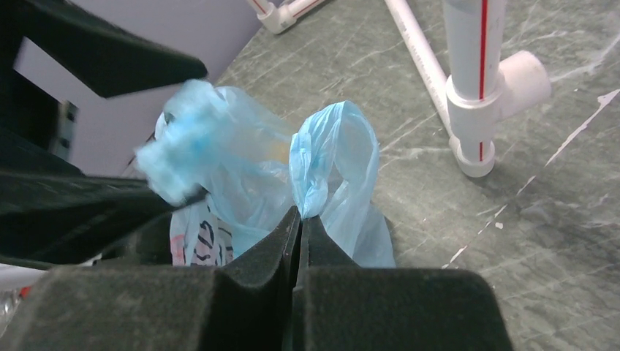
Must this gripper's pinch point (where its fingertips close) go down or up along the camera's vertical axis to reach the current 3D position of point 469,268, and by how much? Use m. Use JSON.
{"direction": "down", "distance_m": 0.078}

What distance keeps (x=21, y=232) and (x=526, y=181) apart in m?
0.39

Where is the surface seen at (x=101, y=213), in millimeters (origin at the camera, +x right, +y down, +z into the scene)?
(-99, 18, 146)

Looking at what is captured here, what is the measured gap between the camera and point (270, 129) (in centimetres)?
19.4

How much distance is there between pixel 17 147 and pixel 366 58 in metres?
0.41

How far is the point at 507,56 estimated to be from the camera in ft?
1.20

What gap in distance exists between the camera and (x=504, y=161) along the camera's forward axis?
1.101 feet

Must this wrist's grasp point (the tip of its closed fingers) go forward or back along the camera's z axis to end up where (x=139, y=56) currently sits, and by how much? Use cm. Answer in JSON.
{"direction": "forward", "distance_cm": 4.0}

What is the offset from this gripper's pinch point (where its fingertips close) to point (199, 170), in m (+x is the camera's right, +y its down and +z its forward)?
(-0.055, -0.021, 0.016)

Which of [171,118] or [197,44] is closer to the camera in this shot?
[171,118]

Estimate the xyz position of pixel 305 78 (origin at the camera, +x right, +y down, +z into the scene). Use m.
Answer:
(-0.017, -0.150, 0.499)

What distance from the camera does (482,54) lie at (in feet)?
0.50

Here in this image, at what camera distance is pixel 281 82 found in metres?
0.52

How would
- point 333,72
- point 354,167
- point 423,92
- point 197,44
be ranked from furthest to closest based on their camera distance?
point 197,44, point 333,72, point 423,92, point 354,167

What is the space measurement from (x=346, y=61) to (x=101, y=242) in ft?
1.32

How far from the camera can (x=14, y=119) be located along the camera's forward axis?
169 mm

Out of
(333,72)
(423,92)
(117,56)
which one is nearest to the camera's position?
(117,56)

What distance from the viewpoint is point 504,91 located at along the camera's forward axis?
0.19 meters

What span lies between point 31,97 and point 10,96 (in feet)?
0.06

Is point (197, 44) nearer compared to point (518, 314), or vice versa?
point (518, 314)

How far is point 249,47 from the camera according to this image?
58.5 cm

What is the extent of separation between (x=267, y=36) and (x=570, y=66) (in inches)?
17.68

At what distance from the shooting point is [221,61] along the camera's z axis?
60.6 cm

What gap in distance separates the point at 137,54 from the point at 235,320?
19.7 centimetres

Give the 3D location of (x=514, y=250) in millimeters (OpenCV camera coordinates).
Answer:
(194, 75, 308)

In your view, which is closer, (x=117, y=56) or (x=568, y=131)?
(x=117, y=56)

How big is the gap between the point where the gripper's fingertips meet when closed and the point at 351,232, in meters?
0.04
